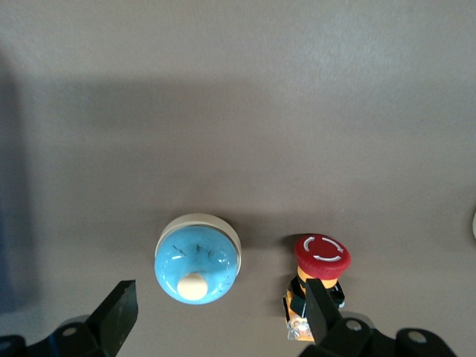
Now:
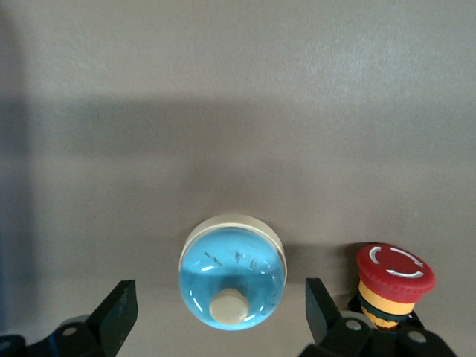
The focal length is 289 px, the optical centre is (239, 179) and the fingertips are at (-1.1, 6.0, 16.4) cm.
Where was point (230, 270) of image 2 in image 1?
[192, 259]
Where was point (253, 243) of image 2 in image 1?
[212, 238]
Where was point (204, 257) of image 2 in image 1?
[172, 249]
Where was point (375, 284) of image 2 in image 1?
[306, 267]
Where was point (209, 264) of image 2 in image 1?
[177, 254]
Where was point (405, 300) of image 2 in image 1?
[329, 277]
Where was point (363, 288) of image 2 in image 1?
[299, 271]
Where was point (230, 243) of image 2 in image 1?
[192, 238]
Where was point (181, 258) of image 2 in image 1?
[157, 249]
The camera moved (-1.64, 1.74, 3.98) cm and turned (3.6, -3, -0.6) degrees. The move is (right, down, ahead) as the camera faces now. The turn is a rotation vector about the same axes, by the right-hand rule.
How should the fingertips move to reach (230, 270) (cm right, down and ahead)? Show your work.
In image 1: (192, 259)
Lens distortion: small
Without the rotation = (192, 259) rotated by (-3.6, 3, 0.6) degrees = (206, 278)
Shift in x = 206 − 230 = -24 px
Pixels from centre = 206 − 239 = -33 px
Depth = (focal length × move right − pixels from centre × move ahead) / shift = (289 × (-1.64) − (-33) × 3.98) / (-24) = (-473.96 − (-131.34)) / (-24) = -342.62 / (-24) = 14.3 cm
Right of the camera = (x − centre x) × depth / focal length = (230 − 239) × 14.3 / 289 = -0.4 cm
Down from the camera = (y − centre y) × depth / focal length = (270 − 179) × 14.3 / 289 = 4.5 cm
Offset = (right, down, depth) − fingertips = (-0.4, 4.5, 14.3) − (-1.1, 6.0, 16.4) = (0.7, -1.5, -2.1) cm
Between the fingers? maybe
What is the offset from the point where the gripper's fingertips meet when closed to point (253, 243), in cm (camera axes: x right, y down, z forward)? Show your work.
In image 1: (212, 238)
Lens distortion: small
Without the rotation = (212, 238) rotated by (-3.6, 3, 0.6) degrees = (226, 257)
Shift in x = 226 − 253 = -27 px
Pixels from centre = 226 − 239 = -13 px
Depth = (focal length × move right − pixels from centre × move ahead) / shift = (289 × (-1.64) − (-13) × 3.98) / (-27) = (-473.96 − (-51.74)) / (-27) = -422.22 / (-27) = 15.6 cm
Right of the camera = (x − centre x) × depth / focal length = (253 − 239) × 15.6 / 289 = 0.8 cm
Down from the camera = (y − centre y) × depth / focal length = (243 − 179) × 15.6 / 289 = 3.5 cm
Offset = (right, down, depth) − fingertips = (0.8, 3.5, 15.6) − (-1.1, 6.0, 16.4) = (1.9, -2.5, -0.8) cm
Between the fingers? no
